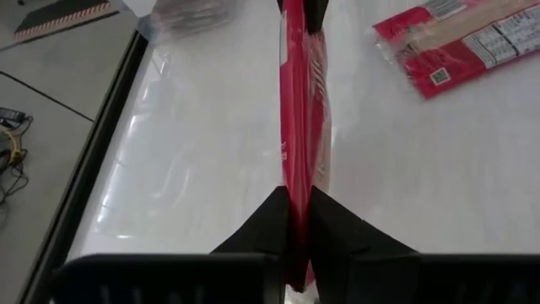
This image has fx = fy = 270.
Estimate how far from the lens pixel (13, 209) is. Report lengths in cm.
180.5 cm.
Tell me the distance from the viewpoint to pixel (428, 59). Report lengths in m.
0.243 m.
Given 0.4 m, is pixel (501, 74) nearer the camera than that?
Yes.
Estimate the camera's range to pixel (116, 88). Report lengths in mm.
379 mm.
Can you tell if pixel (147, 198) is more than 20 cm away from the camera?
Yes.
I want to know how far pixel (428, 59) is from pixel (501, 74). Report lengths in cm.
5.8 cm.
